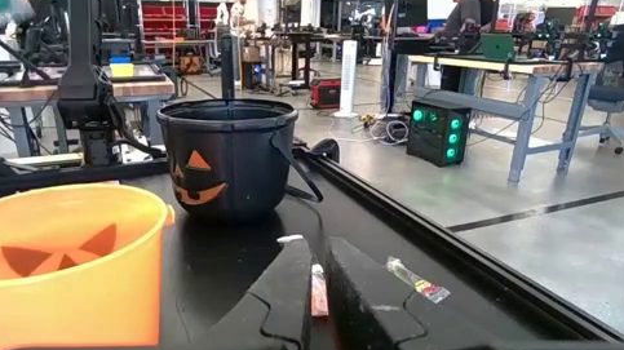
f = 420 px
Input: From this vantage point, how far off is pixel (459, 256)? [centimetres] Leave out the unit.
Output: 45.6
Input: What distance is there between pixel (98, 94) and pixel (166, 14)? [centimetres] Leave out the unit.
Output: 458.9
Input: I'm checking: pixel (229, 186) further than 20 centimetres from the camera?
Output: Yes
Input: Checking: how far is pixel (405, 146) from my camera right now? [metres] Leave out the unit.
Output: 3.951
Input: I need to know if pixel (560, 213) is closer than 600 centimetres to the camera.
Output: Yes
